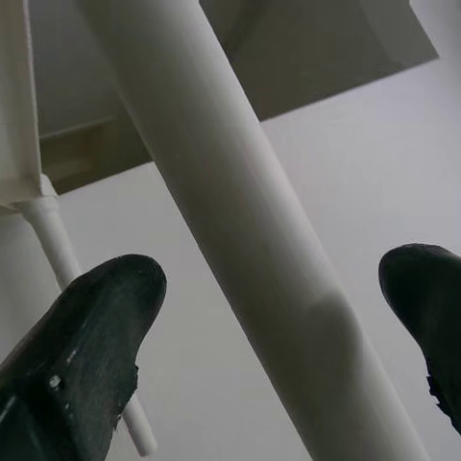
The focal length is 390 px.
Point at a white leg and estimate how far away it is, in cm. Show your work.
Location: (196, 122)
Edges: (204, 254), (299, 206)
Apparent span = √((299 − 204)² + (254 − 206)²) = 106 px
True span ≈ 2.5 cm
Distance = focal length × true span / apparent span = 390 × 2.5 / 106 = 9.2 cm
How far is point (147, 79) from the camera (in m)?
0.086
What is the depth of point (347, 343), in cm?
8.7
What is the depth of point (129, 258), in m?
0.085
